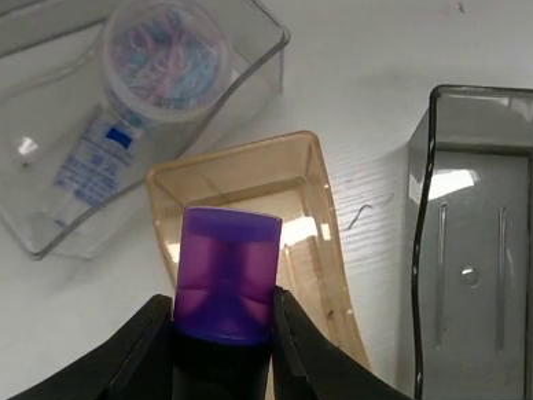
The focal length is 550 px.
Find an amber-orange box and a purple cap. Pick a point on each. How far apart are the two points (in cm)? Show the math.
Amber-orange box: pixel (298, 194), depth ≈ 30.3 cm
Purple cap: pixel (228, 272), depth ≈ 12.6 cm
Gap in the image plane ≈ 4.6 cm
Depth gap = 30.3 − 12.6 = 17.7 cm
Straight-line distance = √(gap in the image plane² + depth gap²) = √(4.6² + 17.7²) = 18.3 cm
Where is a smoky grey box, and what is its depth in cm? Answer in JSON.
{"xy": [488, 314], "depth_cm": 28.5}
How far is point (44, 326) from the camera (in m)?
0.31
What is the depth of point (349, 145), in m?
0.30
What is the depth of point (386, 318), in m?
0.29
